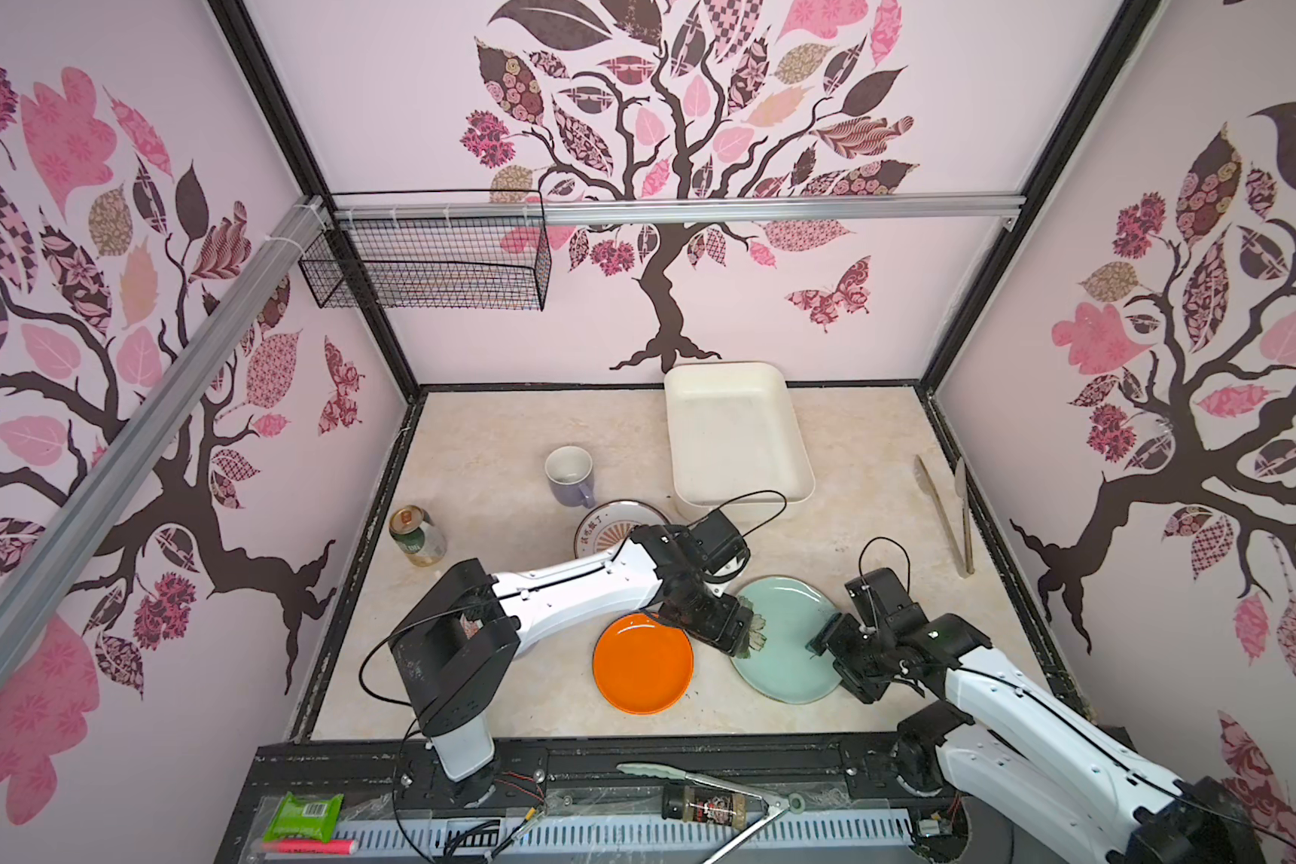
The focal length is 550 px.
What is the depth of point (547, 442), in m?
1.141
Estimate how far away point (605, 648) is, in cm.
85.3
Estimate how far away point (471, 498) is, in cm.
105.0
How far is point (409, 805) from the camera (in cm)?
74.4
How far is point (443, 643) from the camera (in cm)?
47.4
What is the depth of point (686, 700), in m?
0.821
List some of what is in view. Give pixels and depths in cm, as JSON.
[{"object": "green snack packet", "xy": [295, 815], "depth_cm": 70.9}]
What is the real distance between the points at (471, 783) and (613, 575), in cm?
33.3
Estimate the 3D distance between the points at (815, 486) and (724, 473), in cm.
18.1
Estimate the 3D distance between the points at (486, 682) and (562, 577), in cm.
10.8
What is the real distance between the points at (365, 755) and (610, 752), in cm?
34.9
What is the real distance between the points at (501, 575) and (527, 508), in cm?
55.8
